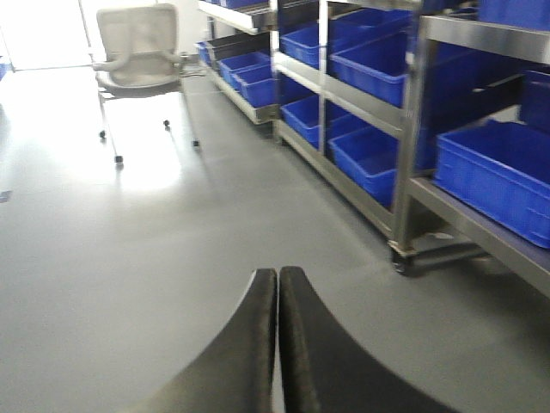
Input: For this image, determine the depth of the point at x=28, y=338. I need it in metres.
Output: 1.368 metres
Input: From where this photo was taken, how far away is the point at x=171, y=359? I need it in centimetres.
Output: 127.4 centimetres
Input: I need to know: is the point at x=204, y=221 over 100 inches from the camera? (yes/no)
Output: No
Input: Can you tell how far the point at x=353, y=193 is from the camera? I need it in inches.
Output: 73.6 inches
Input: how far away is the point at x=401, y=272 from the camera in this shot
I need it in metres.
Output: 1.574 metres
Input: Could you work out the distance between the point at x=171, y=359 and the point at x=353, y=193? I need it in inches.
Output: 40.0 inches
